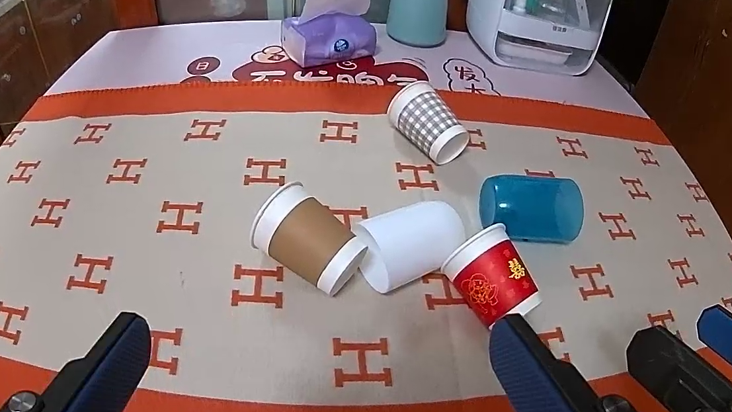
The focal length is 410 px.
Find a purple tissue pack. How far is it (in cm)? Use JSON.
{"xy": [328, 36], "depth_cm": 60.8}
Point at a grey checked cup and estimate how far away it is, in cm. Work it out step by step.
Pixel: (427, 122)
Endpoints: (398, 92), (459, 154)
Span in pixels = √((459 − 398)² + (154 − 92)²) = 87 px
Physical span ≈ 10.4 cm
Depth = focal length × physical span / span in pixels = 410 × 10.4 / 87 = 49.0 cm
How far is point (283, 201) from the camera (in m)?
0.332
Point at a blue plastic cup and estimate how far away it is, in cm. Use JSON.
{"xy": [531, 209], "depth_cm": 36.3}
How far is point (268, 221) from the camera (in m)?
0.329
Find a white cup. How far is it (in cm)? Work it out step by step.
Pixel: (410, 244)
Endpoints: (394, 209), (424, 275)
Span in pixels = √((424 − 394)² + (275 − 209)²) = 72 px
Physical span ≈ 6.2 cm
Depth = focal length × physical span / span in pixels = 410 × 6.2 / 72 = 35.3 cm
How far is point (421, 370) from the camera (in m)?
0.303
